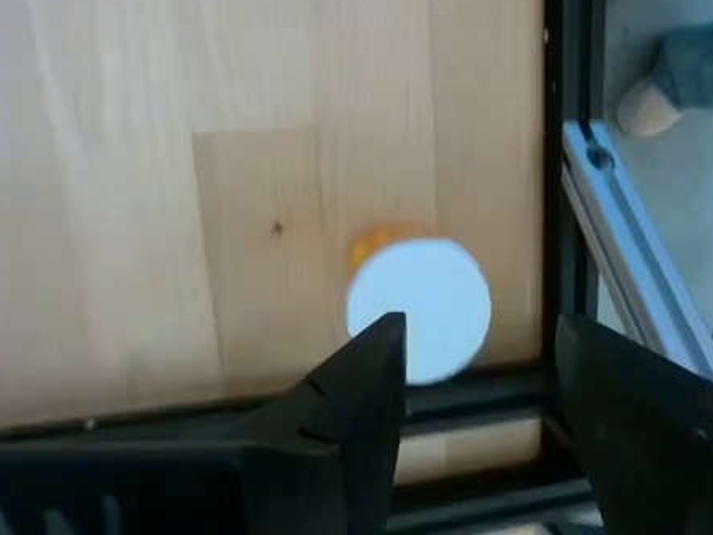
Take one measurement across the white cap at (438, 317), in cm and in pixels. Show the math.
Real size ≈ 4.4 cm
Edges: (368, 260), (478, 349)
Size in pixels = √((478 - 368)² + (349 - 260)²) = 141 px
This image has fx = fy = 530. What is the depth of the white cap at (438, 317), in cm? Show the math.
Depth = focal length × real size / size in pixels = 530 × 4.4 / 141 = 16.5 cm
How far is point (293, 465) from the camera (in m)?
0.05
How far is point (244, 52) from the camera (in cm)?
19.7
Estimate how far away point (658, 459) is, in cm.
6.2
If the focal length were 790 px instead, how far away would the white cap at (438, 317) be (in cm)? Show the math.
Depth = focal length × real size / size in pixels = 790 × 4.4 / 141 = 24.7 cm
